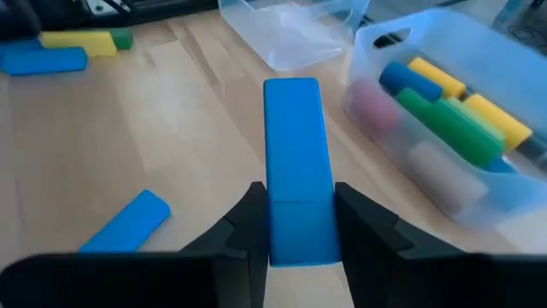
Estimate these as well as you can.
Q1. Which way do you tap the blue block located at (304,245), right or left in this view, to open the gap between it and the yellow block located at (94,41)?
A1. Right.

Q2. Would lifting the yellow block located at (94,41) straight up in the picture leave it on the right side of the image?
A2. No.

